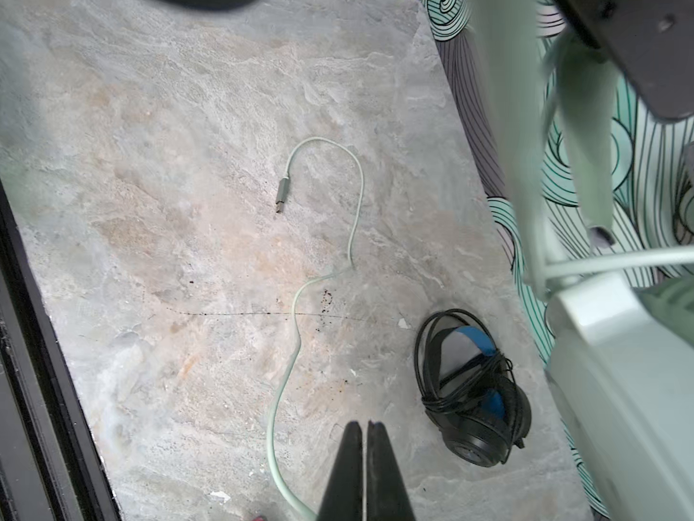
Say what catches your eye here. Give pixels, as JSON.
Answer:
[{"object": "black headphones", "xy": [474, 393]}, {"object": "cable", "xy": [298, 342]}]

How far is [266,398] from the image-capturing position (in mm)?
414

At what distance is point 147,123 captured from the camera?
0.408m

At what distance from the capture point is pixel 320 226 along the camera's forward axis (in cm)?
49.0

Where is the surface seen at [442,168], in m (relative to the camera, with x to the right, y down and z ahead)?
(0.191, -0.169, 0.632)

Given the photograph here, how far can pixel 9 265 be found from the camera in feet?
1.094

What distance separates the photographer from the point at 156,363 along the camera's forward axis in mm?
370

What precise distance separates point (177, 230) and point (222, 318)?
11.4 centimetres

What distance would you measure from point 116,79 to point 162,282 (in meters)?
0.233

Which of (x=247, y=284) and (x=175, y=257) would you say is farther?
(x=247, y=284)

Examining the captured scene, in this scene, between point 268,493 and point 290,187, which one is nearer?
point 268,493

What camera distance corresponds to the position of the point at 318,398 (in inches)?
17.47

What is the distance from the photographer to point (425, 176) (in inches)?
23.85

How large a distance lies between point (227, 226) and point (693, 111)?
42.7 centimetres

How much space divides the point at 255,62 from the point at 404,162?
282mm

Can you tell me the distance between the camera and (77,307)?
0.349 meters

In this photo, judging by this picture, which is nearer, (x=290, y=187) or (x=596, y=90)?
(x=596, y=90)

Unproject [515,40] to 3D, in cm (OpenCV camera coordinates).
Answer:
(4.4, -5.4, 8.3)
